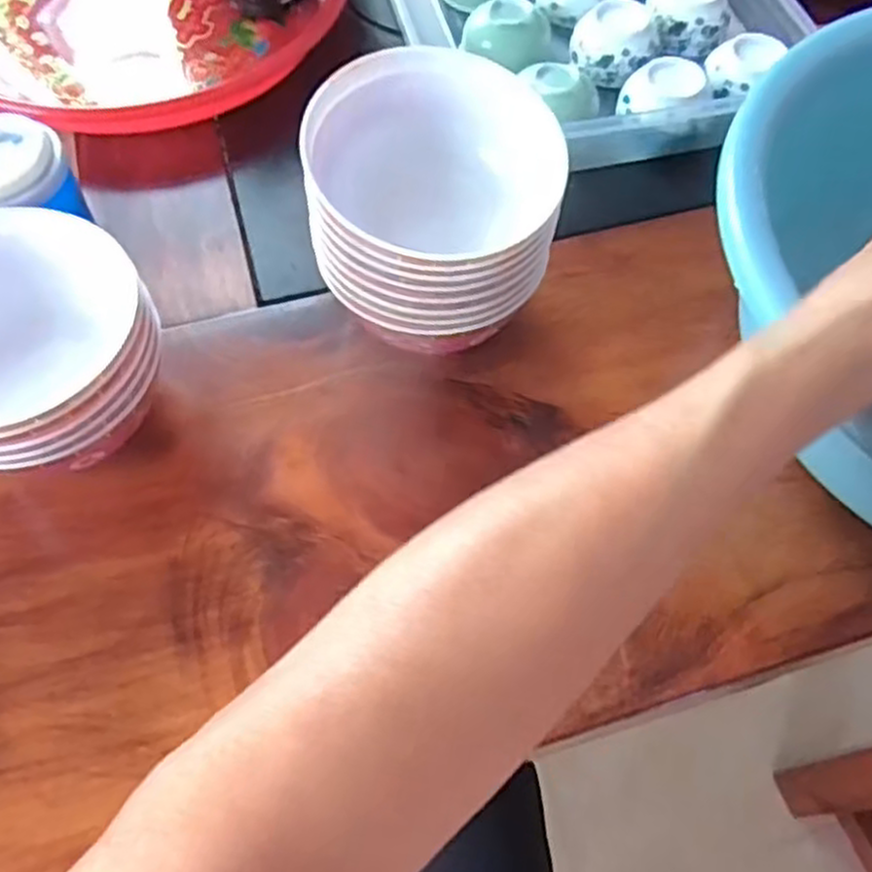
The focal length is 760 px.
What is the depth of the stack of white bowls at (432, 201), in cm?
37.1
